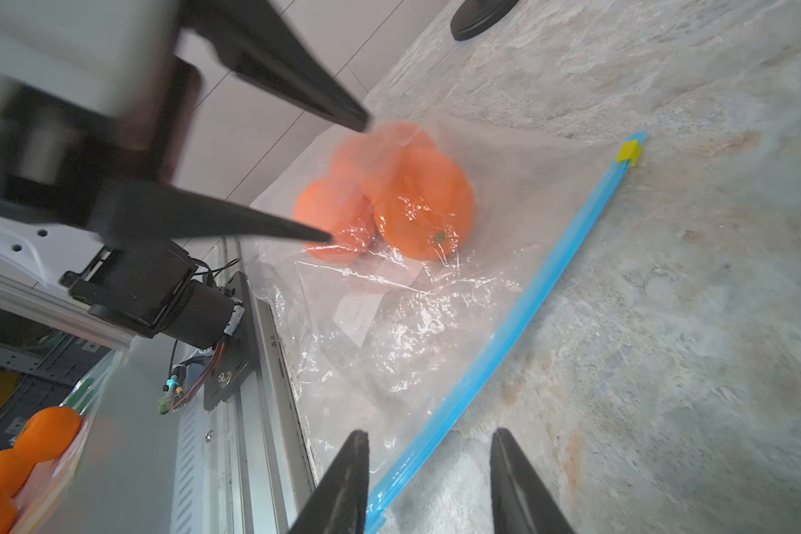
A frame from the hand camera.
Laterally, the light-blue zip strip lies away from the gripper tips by 2.9 cm to the right.
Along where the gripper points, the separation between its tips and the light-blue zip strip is 8.5 cm.
